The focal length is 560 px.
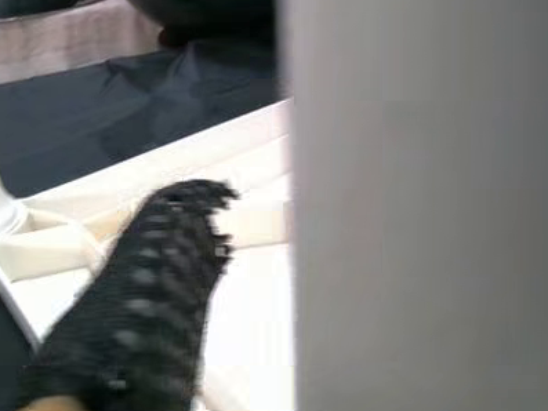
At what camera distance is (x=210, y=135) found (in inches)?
15.06

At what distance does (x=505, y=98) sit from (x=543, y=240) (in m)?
0.014

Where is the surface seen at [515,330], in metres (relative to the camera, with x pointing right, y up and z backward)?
(0.024, -0.012, -0.055)

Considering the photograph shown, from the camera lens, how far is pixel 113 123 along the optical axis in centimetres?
51.7

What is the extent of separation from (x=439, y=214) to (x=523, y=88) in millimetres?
14

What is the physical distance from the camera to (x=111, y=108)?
54.4 cm

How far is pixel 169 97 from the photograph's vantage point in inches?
22.01

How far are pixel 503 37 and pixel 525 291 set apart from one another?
0.081 feet

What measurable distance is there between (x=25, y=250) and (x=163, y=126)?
0.698 ft

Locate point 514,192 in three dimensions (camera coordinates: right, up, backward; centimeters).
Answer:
(2.2, 0.1, -4.9)

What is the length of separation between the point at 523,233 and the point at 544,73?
0.052ft

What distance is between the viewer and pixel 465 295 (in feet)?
0.181

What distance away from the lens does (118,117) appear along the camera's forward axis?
52.5 centimetres

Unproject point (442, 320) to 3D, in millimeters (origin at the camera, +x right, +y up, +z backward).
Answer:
(21, -14, -70)

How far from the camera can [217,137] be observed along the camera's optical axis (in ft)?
1.260

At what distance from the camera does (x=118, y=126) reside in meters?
0.511

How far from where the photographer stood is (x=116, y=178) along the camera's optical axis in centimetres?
35.9
